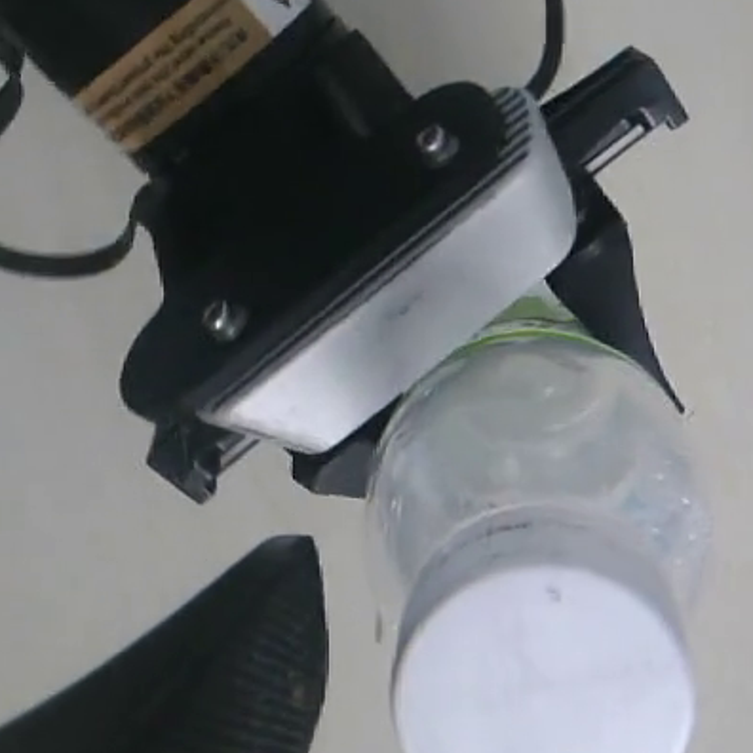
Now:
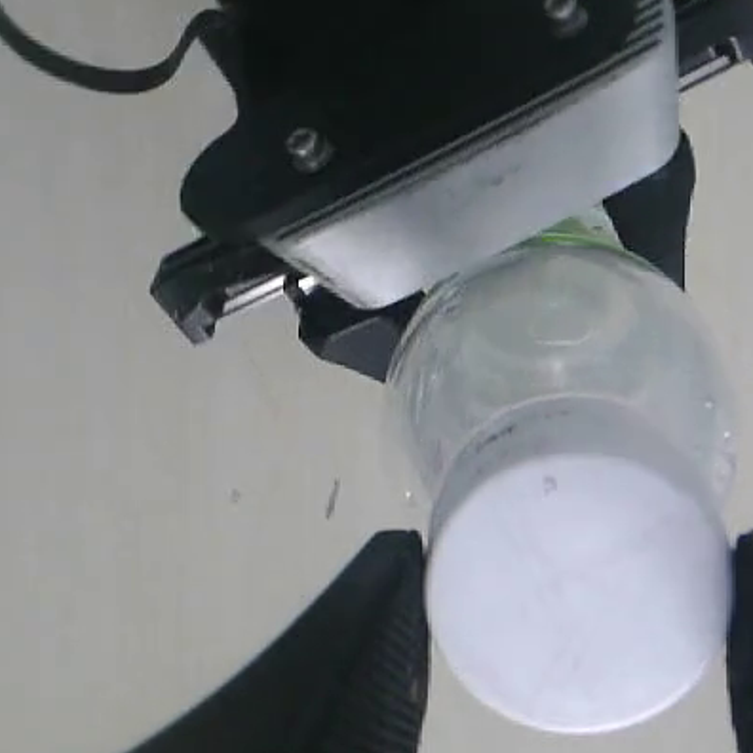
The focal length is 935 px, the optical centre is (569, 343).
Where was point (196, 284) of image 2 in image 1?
[183, 448]
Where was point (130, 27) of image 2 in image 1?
[85, 209]
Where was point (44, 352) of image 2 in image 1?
[66, 536]
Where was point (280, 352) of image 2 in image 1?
[290, 484]
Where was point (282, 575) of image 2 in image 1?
[337, 703]
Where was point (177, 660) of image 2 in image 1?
out of view
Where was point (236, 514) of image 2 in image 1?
hidden
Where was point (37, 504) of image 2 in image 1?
hidden
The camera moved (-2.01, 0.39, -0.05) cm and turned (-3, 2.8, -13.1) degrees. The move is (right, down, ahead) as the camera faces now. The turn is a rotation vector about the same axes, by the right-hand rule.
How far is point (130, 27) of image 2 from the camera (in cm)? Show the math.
Same point in image 1: (85, 209)
Lens distortion: small
With the camera's turn undone = (85, 209) rotated by (3, -2.8, 13.1) degrees = (70, 39)
Shift in x = 70 - 130 = -60 px
Pixels from centre = 70 - 569 = -499 px
Depth = (focal length * move right - pixels from centre * move ahead) / shift = (935 * (-2.01) - (-499) * (-0.05)) / (-60) = (-1879.35 - 24.95) / (-60) = -1904.3 / (-60) = 31.7 cm
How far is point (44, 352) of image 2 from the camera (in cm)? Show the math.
Same point in image 1: (66, 536)
Lens distortion: small
With the camera's turn undone = (66, 536) rotated by (3, -2.8, 13.1) degrees = (-17, 364)
Shift in x = -17 - 44 = -61 px
Pixels from centre = -17 - 569 = -586 px
Depth = (focal length * move right - pixels from centre * move ahead) / shift = (935 * (-2.01) - (-586) * (-0.05)) / (-61) = (-1879.35 - 29.3) / (-61) = -1908.65 / (-61) = 31.3 cm
